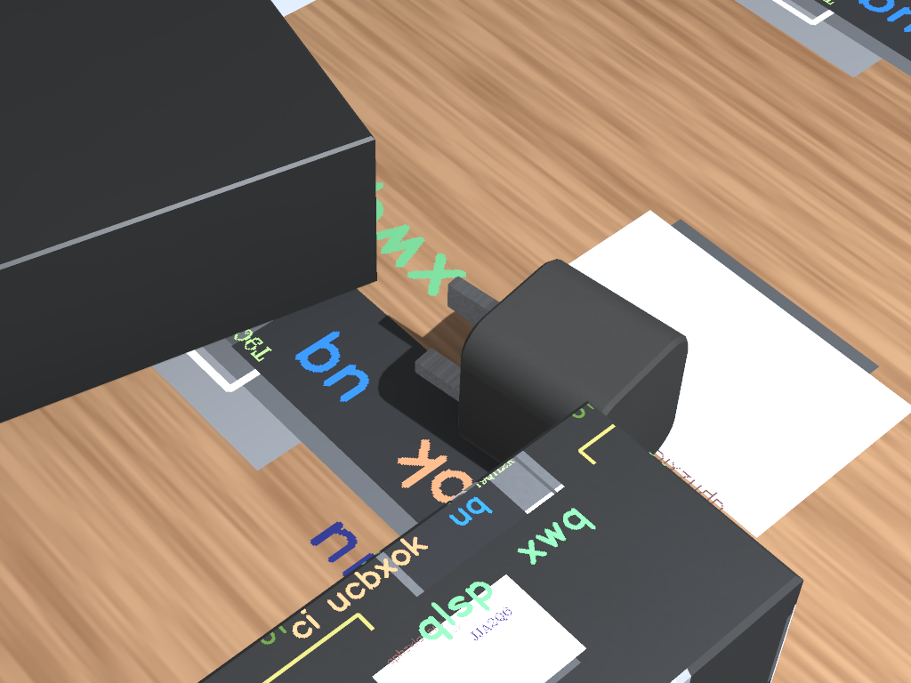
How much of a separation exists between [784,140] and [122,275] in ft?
0.680

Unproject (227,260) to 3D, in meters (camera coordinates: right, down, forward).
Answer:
(-0.058, -0.021, 0.445)

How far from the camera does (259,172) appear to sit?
432 millimetres

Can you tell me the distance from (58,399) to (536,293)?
0.127 m

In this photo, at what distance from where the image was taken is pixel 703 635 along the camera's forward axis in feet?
0.678

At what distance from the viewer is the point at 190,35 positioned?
46.5 cm

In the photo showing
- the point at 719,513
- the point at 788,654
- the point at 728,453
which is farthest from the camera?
the point at 728,453

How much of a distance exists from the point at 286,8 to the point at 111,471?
18.7 cm

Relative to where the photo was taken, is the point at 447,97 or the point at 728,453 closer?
the point at 728,453

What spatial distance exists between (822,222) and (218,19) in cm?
17.9

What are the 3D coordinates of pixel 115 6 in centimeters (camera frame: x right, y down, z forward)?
(-9.1, -9.0, 47.2)

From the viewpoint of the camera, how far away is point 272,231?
446 millimetres

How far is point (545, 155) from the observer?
0.517m

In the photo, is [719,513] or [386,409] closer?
[719,513]

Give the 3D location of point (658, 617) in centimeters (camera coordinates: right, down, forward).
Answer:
(2.4, 3.3, 20.8)

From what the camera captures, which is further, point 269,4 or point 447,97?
point 447,97

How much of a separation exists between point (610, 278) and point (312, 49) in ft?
0.424

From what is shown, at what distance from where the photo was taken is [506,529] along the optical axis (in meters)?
0.216

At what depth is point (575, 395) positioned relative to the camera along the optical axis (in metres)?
0.403

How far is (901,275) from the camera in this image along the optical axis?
489mm

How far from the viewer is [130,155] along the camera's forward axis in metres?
0.434

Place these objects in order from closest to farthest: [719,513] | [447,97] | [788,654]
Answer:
[719,513], [788,654], [447,97]

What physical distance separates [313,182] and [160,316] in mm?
52
